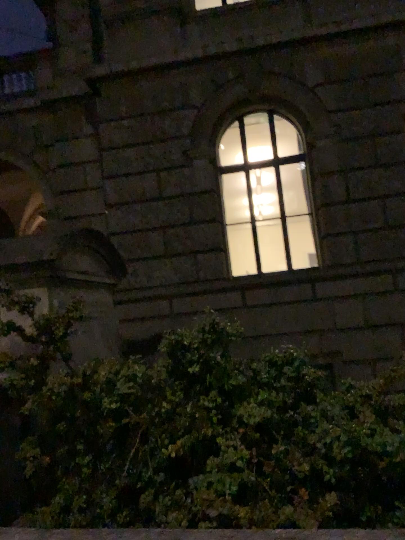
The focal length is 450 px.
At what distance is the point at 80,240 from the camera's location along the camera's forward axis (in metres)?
4.27

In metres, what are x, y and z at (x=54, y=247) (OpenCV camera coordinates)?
(-1.23, -0.15, 3.80)

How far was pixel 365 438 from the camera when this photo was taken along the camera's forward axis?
4.25 ft

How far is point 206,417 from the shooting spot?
5.10 feet

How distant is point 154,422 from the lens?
155cm

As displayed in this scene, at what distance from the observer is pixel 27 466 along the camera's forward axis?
8.02 feet

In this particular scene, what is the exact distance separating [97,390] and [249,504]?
589mm

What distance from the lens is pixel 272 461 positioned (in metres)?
1.43

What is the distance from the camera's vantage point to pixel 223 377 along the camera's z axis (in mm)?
1625

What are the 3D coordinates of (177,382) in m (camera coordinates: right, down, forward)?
(-0.09, 0.43, 1.67)

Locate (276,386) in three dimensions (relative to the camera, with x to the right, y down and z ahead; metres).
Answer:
(0.29, 0.48, 1.77)

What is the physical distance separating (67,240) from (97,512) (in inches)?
106

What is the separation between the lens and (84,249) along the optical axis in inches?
170

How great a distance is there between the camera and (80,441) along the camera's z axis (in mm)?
2123
